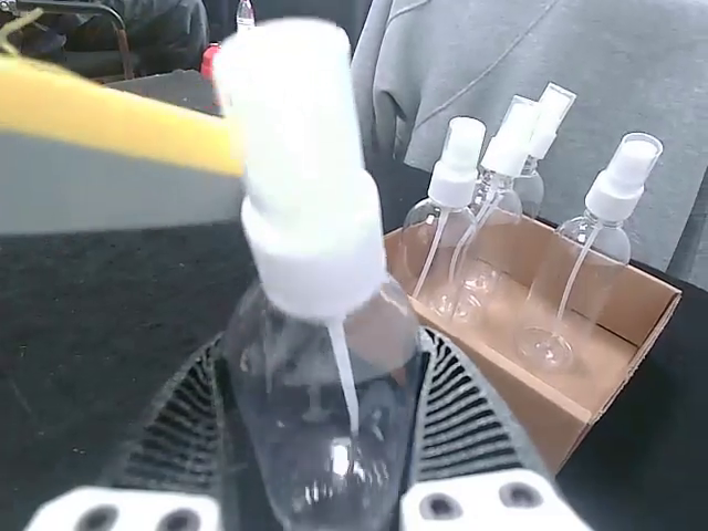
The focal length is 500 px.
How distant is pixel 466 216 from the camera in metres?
0.27

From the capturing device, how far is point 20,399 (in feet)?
0.84

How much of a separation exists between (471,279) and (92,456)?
23.1 cm

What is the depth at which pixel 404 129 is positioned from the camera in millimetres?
728

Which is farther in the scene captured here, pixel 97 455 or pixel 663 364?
pixel 663 364

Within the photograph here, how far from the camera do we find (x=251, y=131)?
0.08m

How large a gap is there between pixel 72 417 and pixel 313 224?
23.0cm

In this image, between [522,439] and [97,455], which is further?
[97,455]

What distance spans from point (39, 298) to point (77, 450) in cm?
11.9

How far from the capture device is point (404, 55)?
67.5 cm

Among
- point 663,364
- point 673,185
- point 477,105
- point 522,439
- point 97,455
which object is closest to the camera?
point 522,439

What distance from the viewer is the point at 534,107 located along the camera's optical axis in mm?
280

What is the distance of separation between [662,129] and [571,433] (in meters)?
0.48

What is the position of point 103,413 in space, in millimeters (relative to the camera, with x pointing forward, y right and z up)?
(254, -123, -77)

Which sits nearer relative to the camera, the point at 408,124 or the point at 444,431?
the point at 444,431

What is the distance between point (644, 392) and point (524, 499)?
265 mm

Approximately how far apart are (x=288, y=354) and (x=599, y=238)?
0.764ft

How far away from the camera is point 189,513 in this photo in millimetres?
77

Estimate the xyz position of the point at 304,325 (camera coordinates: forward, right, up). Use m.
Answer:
(0.095, -0.008, -0.012)

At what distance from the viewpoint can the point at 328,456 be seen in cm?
10.6

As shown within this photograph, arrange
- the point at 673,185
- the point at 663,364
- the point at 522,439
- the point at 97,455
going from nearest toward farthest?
the point at 522,439
the point at 97,455
the point at 663,364
the point at 673,185

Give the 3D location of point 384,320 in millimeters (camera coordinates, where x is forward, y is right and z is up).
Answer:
(101, 7, -12)

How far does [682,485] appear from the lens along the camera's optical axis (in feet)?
0.82
